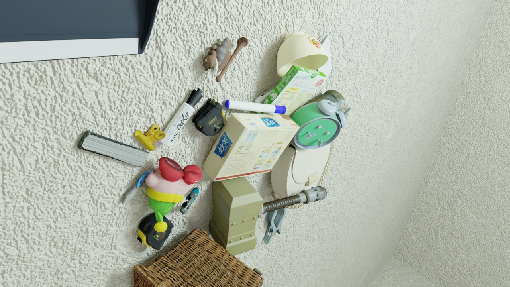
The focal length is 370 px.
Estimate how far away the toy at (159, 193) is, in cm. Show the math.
Edges: (199, 168), (154, 228)
True span ≈ 14.7 cm
Span in pixels = sqrt((199 - 154)^2 + (228 - 168)^2) = 75 px
Distance = focal length * true span / span in pixels = 370 * 14.7 / 75 = 72.5 cm
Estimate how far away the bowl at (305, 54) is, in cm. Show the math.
Edges: (276, 57), (328, 57)
True span ≈ 11.8 cm
Span in pixels = 328 - 276 = 52 px
Distance = focal length * true span / span in pixels = 370 * 11.8 / 52 = 84.0 cm
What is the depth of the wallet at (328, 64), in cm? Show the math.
Edges: (326, 34), (326, 76)
True span ≈ 11.3 cm
Span in pixels = 76 - 34 = 42 px
Distance = focal length * true span / span in pixels = 370 * 11.3 / 42 = 99.5 cm
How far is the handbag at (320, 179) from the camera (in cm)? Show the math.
Edges: (272, 197), (334, 146)
True span ≈ 23.8 cm
Span in pixels = sqrt((334 - 272)^2 + (197 - 146)^2) = 80 px
Distance = focal length * true span / span in pixels = 370 * 23.8 / 80 = 110.1 cm
